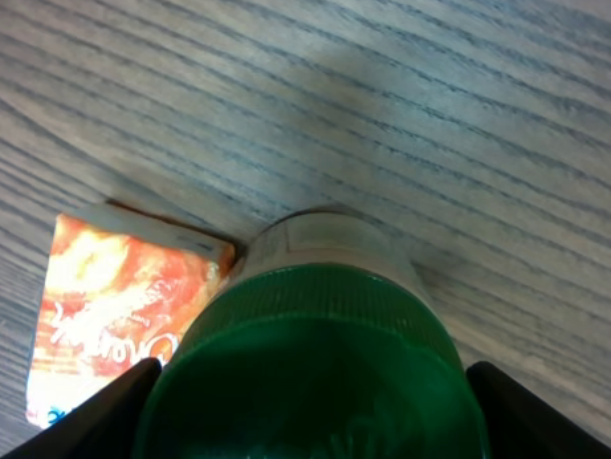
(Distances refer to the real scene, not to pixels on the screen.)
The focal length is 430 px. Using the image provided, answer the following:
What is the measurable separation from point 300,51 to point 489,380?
0.365 ft

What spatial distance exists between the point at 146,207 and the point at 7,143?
0.171 feet

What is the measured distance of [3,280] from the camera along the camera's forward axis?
166mm

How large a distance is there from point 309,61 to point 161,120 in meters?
0.054

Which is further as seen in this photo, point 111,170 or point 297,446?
point 111,170

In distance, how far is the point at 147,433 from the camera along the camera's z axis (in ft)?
0.244

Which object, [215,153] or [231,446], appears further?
[215,153]

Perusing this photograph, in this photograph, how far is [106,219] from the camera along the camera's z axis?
0.463ft

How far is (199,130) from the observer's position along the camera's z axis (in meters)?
0.148

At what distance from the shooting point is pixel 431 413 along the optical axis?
7.2 cm

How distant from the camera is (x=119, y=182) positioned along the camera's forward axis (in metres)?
0.154

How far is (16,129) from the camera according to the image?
0.152 metres

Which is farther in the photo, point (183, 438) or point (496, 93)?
point (496, 93)

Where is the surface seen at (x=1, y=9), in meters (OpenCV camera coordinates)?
(-0.099, -0.072, 0.143)

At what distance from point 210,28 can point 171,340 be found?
101mm

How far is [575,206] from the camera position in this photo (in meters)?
0.144

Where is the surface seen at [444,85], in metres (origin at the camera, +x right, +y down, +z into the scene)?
(0.046, -0.047, 0.139)

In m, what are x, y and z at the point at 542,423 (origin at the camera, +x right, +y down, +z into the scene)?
(0.036, 0.030, 0.064)

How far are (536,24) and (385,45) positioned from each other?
4.9 cm

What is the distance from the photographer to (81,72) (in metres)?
0.146

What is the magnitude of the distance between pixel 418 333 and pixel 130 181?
11.8 cm
